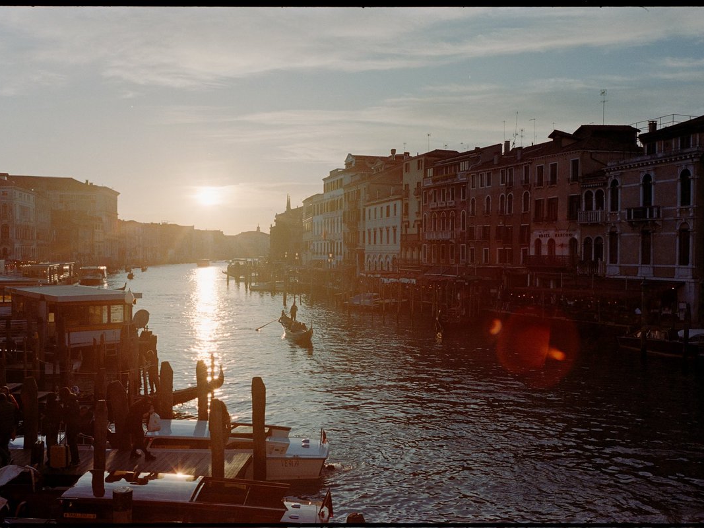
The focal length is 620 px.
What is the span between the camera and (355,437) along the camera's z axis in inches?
774

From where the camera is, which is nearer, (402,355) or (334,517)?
(334,517)

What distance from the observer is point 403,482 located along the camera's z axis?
16.3 metres

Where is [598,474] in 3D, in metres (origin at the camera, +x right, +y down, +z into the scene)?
(6.64, 5.67, 16.54)

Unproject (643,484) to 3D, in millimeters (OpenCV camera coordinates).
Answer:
(7554, 5698, 15915)

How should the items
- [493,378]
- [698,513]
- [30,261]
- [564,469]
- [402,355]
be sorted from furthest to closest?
[30,261] → [402,355] → [493,378] → [564,469] → [698,513]

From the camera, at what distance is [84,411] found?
18.5 m

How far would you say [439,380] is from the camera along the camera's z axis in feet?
91.4

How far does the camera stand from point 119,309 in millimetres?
27642

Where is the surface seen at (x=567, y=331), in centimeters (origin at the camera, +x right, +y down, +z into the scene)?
(1424, 448, 4075)

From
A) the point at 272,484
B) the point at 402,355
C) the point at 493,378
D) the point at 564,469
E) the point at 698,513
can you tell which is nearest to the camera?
the point at 272,484

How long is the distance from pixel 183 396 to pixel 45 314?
8132mm

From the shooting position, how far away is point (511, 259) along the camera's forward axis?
174 ft

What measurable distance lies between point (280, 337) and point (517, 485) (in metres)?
28.8

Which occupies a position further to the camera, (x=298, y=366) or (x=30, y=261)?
(x=30, y=261)

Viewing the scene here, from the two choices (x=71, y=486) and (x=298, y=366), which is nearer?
(x=71, y=486)

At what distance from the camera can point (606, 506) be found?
14.6m

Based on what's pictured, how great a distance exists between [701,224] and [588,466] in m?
25.1

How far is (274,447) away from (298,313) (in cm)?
4360

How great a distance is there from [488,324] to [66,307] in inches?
1183

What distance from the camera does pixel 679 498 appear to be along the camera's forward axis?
14.9 m

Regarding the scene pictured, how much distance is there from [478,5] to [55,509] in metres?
13.1

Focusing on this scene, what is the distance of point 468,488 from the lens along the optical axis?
15836mm
